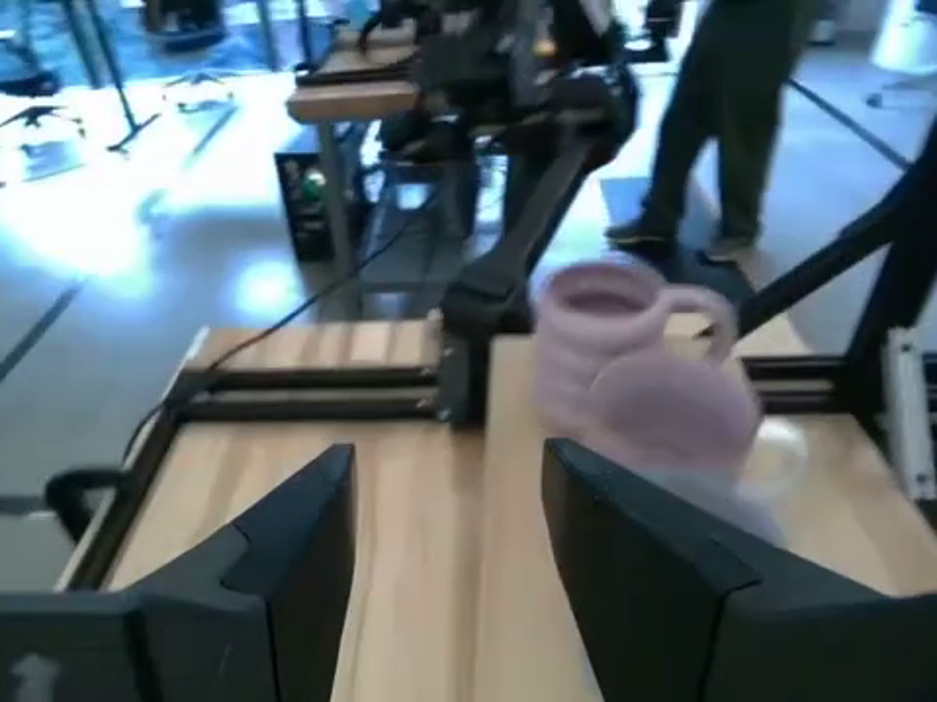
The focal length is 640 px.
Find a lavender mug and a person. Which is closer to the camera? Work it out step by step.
Lavender mug: at (636, 372), depth ≈ 35.4 cm
Person: at (734, 98), depth ≈ 194.5 cm
Depths: 35.4 < 194.5
Closer: lavender mug
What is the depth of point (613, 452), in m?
0.330
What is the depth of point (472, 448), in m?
0.671
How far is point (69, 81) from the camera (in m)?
4.316
